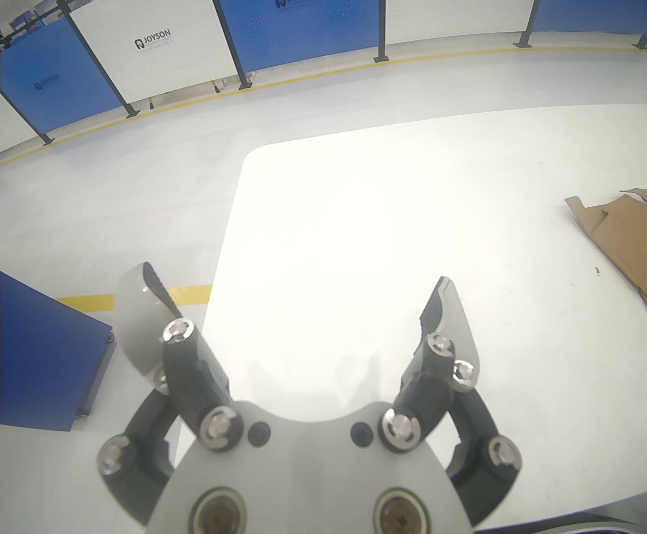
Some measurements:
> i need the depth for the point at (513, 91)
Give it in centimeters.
179.1 cm
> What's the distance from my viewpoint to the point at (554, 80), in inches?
71.1 in
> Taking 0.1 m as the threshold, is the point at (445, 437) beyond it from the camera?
Yep
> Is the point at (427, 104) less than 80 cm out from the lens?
Nope
